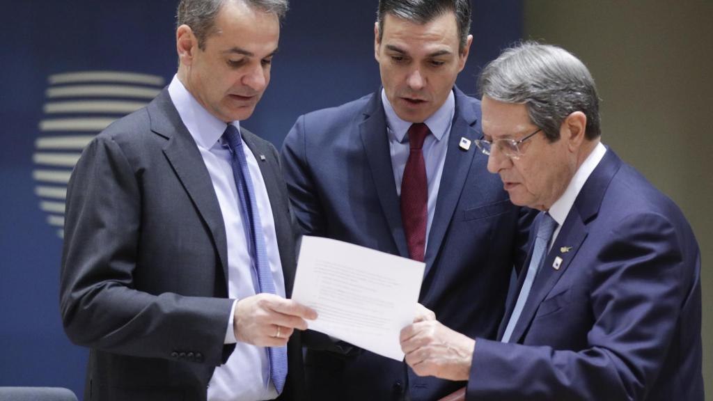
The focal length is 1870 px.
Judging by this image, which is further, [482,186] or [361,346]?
[482,186]

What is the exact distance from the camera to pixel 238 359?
4.94 metres

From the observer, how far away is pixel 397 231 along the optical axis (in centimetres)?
562

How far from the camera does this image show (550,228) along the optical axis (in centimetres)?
493

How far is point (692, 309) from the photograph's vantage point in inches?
175

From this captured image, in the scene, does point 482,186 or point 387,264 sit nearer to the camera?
point 387,264

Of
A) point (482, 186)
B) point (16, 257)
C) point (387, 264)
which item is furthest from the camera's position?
point (16, 257)

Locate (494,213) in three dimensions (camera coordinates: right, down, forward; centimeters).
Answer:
(42, 4, 570)

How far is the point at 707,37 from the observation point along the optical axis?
10.3 metres

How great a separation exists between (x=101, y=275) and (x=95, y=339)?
0.16 metres

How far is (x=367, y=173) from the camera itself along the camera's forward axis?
5.83 meters

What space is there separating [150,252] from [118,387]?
13.7 inches

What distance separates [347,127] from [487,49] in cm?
325

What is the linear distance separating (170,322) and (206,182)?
527 mm

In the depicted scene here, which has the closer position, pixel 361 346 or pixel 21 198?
pixel 361 346

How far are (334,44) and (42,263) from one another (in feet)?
5.83

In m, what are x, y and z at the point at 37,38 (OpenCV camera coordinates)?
(-1.51, -0.77, 8.87)

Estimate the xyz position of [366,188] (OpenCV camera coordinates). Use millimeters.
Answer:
(31, -38, 5781)

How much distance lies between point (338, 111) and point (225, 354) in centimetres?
170

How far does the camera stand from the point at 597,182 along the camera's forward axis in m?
4.63

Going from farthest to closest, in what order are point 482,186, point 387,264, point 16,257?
point 16,257
point 482,186
point 387,264

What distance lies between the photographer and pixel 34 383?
29.5ft

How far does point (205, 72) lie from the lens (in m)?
5.04
